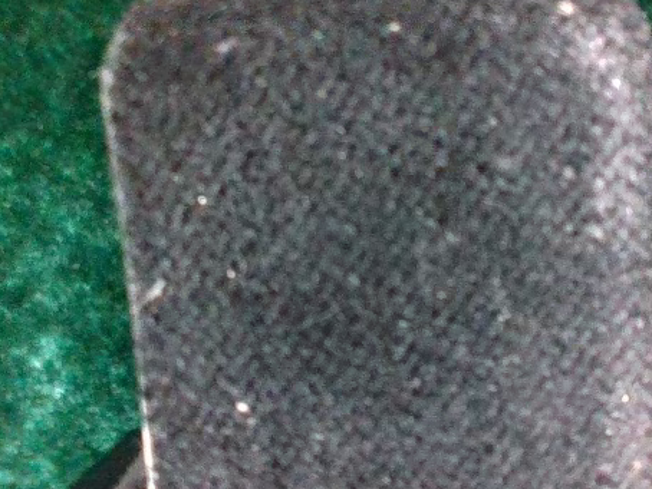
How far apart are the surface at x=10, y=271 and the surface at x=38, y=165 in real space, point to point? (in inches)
0.7 in.
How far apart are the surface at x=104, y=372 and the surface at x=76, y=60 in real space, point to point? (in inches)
2.0 in.
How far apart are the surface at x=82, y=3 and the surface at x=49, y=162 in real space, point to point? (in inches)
1.0 in.
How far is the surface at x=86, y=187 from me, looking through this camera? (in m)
0.142 m.
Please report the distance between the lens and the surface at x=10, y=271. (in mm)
147 mm.
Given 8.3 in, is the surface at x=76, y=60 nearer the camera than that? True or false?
True.
